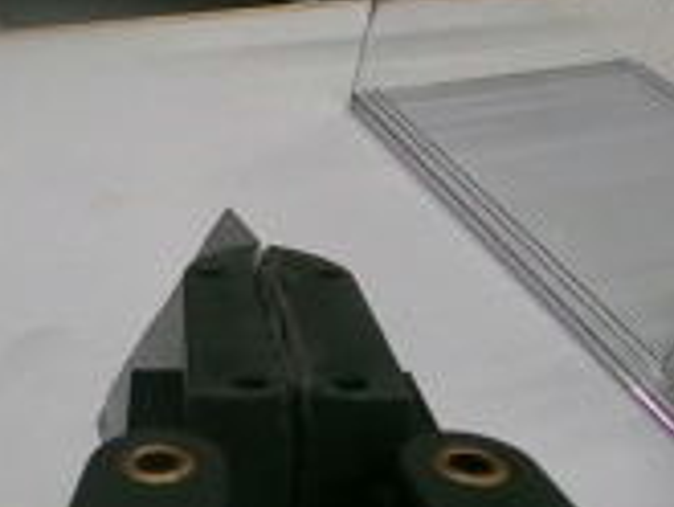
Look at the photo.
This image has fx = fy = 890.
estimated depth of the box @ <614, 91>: 0.251 meters
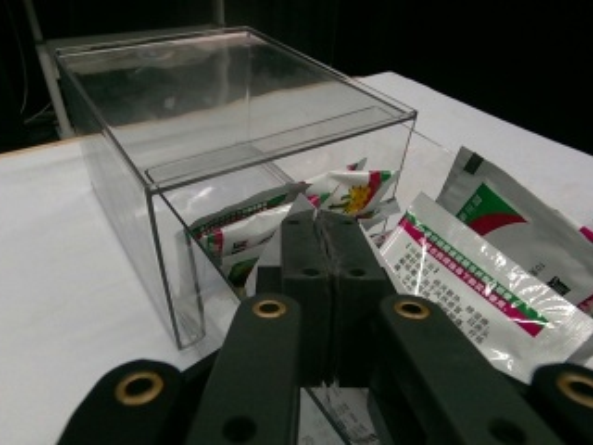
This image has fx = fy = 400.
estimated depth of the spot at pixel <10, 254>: 0.266 meters
